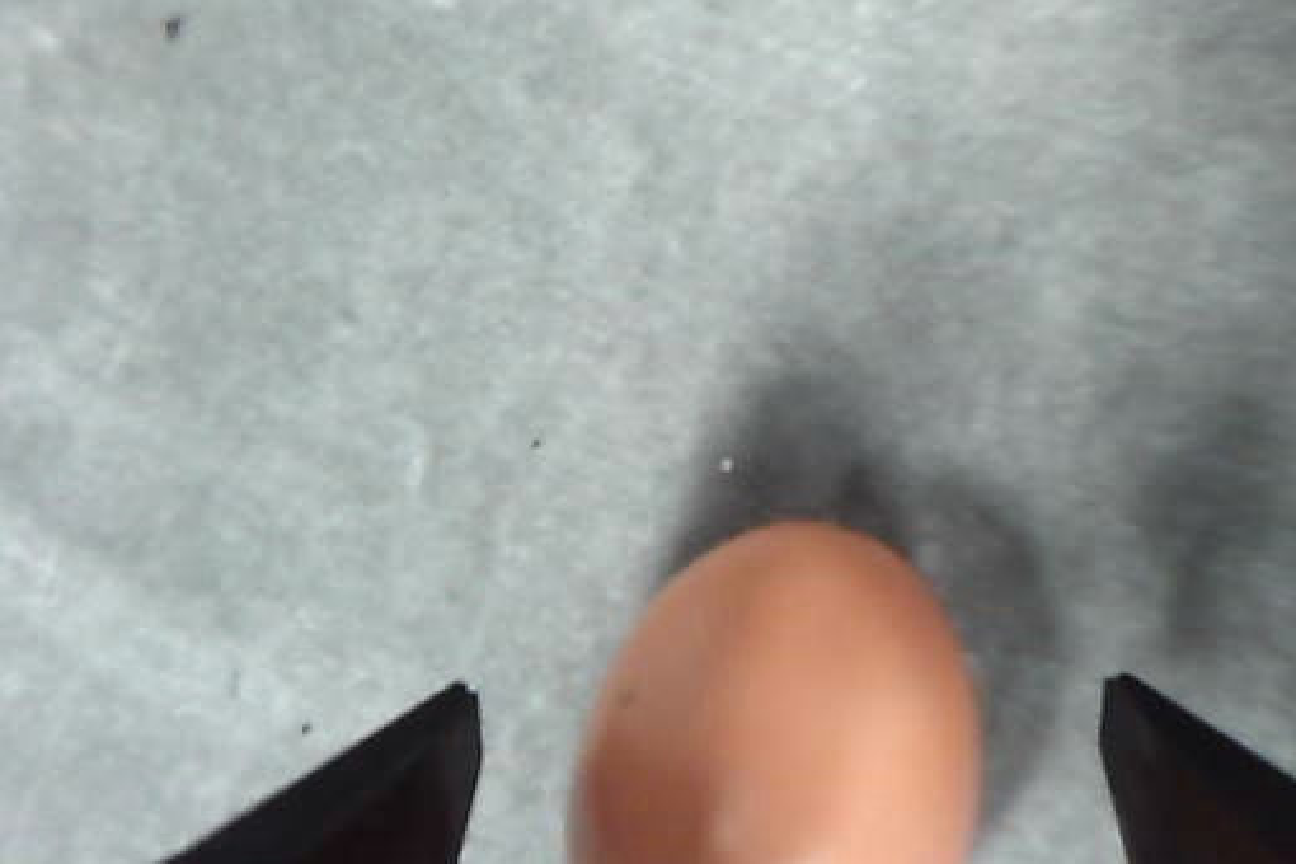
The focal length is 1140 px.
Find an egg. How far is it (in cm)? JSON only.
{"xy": [776, 789], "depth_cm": 11.0}
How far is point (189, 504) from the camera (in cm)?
16.6
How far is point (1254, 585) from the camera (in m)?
0.137
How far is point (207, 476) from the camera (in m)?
0.166
